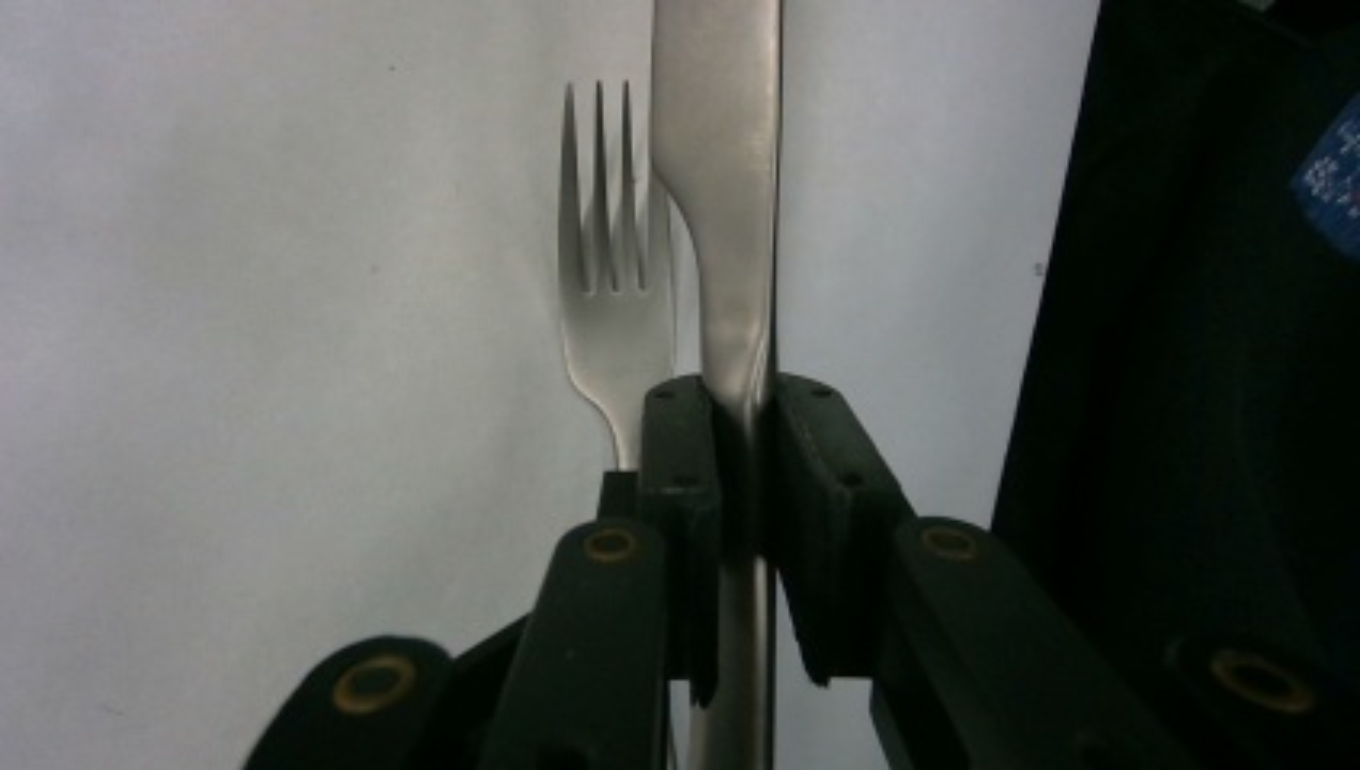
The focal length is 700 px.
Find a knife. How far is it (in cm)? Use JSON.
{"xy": [716, 36], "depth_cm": 8.8}
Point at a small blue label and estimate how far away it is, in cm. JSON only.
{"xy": [1323, 184], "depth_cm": 20.1}
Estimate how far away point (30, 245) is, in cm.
13.5
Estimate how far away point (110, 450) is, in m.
0.132
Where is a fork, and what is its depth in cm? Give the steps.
Position in the image: (617, 293)
Endpoints: (559, 277), (668, 277)
Apparent size = 668 - 559 = 109 px
Real size ~ 2.3 cm
Depth = focal length * real size / apparent size = 700 * 2.3 / 109 = 14.8 cm
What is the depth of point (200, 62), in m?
0.144
